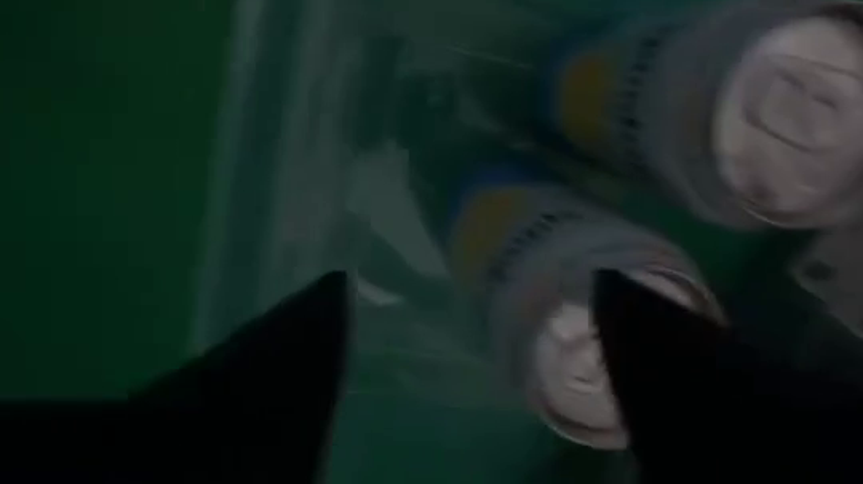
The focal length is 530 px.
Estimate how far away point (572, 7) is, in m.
0.23
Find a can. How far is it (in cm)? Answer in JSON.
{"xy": [737, 101], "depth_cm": 12.4}
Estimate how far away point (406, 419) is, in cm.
27.9
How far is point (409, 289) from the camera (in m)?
0.26
